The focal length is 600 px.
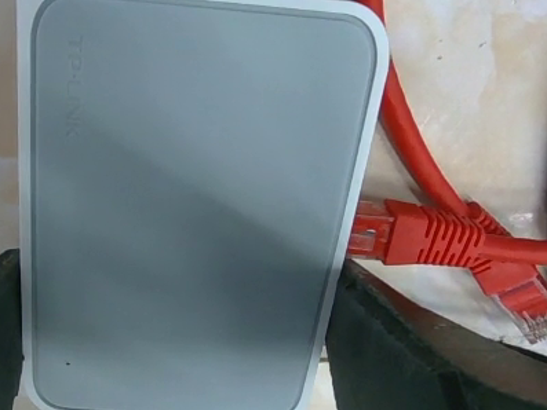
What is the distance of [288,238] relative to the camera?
128 mm

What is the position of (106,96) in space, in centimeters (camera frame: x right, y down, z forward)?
(-3.1, -2.0, 10.8)

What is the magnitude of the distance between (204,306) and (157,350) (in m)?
0.016

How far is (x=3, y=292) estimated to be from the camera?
4.53 inches

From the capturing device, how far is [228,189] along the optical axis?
0.397ft

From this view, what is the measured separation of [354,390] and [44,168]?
0.077 metres

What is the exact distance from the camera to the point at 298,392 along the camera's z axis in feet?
0.480

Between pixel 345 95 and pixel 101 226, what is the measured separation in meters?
0.055

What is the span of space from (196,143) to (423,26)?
60 millimetres

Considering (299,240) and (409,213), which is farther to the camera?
(409,213)

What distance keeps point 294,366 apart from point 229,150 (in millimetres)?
56

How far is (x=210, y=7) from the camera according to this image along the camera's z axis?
0.345 feet

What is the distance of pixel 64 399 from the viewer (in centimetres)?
13.7

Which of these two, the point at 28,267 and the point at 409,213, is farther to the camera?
the point at 409,213

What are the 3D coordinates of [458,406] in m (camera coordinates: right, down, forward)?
(0.023, 0.026, 0.082)

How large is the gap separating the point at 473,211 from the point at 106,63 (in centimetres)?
9.8

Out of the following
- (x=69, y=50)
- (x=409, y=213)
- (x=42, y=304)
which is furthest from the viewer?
(x=409, y=213)

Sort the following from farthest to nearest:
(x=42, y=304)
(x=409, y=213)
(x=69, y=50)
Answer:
(x=409, y=213)
(x=42, y=304)
(x=69, y=50)

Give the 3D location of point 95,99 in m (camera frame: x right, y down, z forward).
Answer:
(-0.034, -0.020, 0.108)

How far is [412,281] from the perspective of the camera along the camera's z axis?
16.7cm

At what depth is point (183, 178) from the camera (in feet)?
0.388

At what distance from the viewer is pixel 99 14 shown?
102mm
